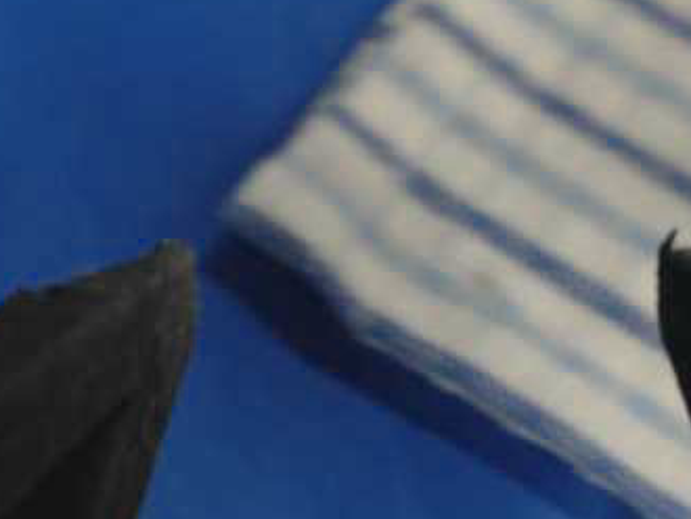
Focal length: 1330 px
Prompt: From where this photo was taken, how far away is the spot at (474, 70)?
(a) 4.3 cm
(b) 13.8 cm
(c) 24.7 cm
(d) 7.7 cm
Response: c

Prompt: Camera distance of the spot at (91, 231)?
(a) 22.9 cm
(b) 32.8 cm
(c) 16.0 cm
(d) 47.0 cm
Response: a

Prompt: For this image, determine the depth of the spot at (281, 126).
(a) 24.0 cm
(b) 14.0 cm
Response: a

Prompt: what's the real distance the spot at (300, 484) to the spot at (84, 101)
(a) 5.3 cm
(b) 7.8 cm
Response: b

